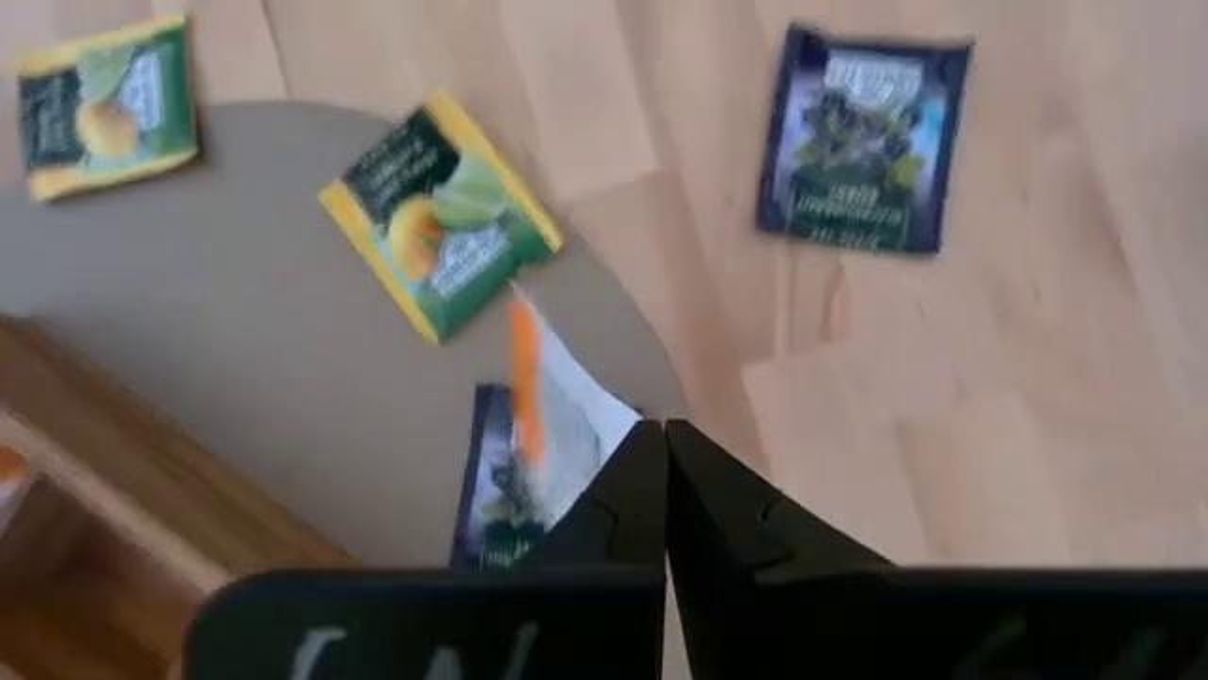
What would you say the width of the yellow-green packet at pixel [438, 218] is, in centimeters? 6.5 centimeters.
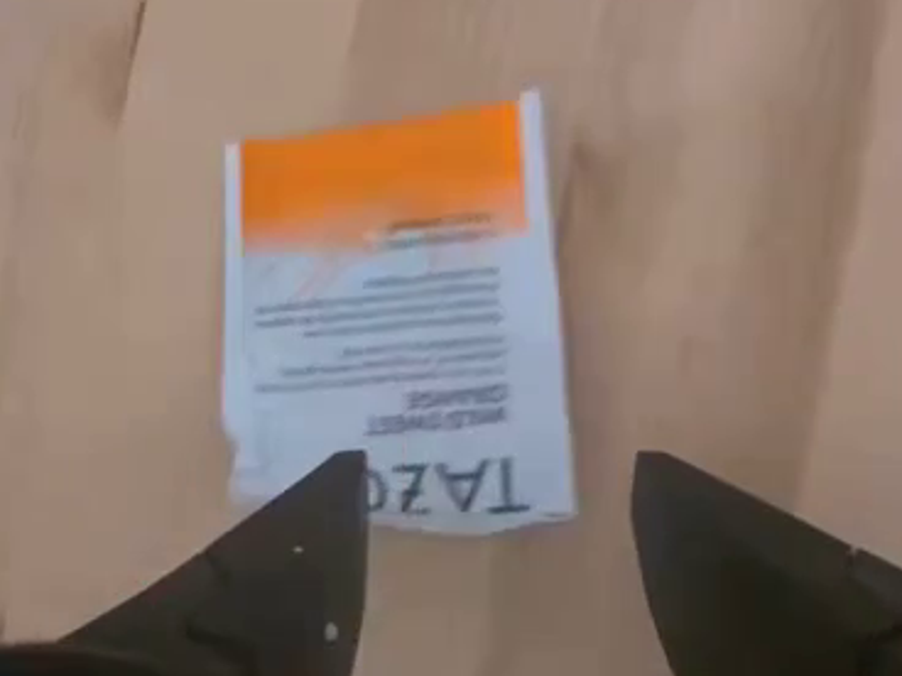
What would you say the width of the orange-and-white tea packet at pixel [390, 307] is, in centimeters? 6.4 centimeters.
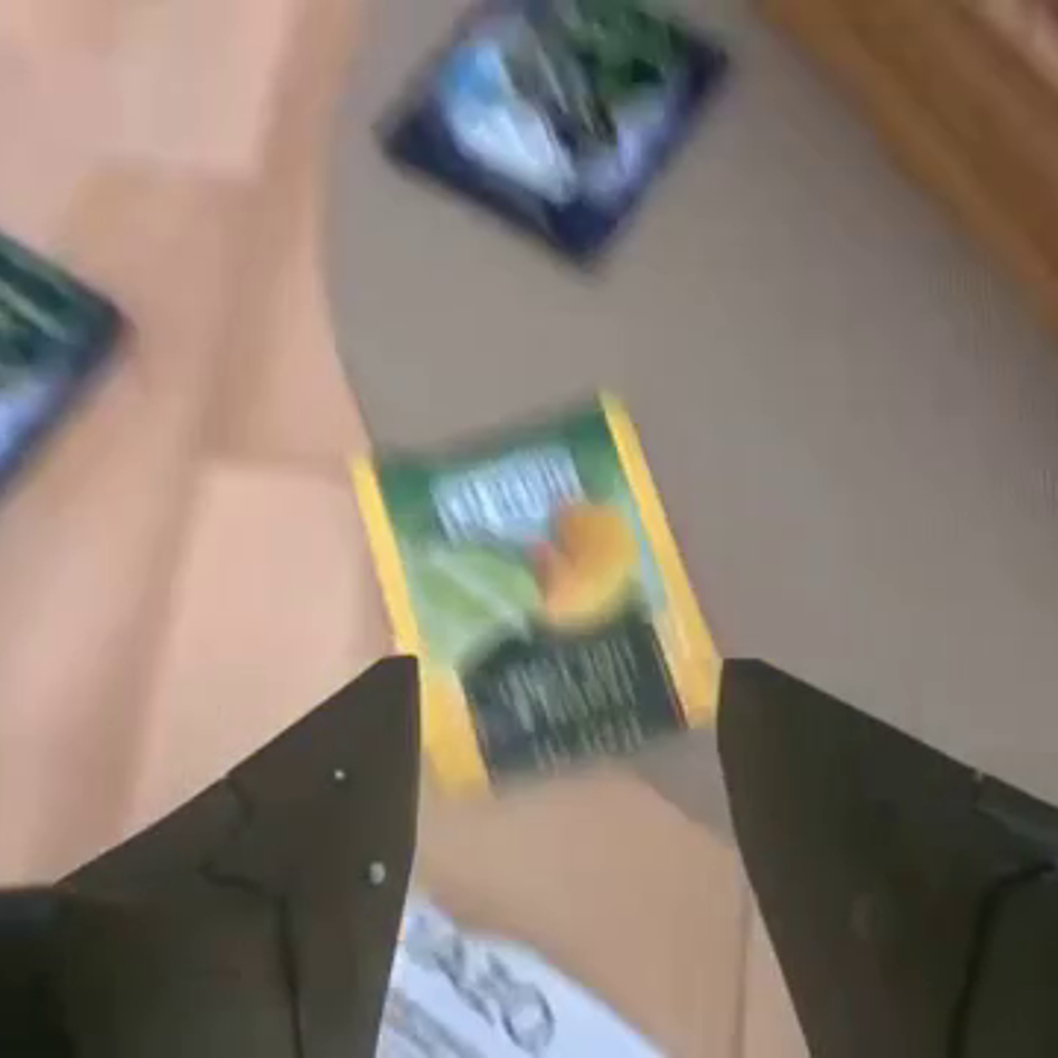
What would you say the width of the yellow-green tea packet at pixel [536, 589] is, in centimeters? 6.6 centimeters.
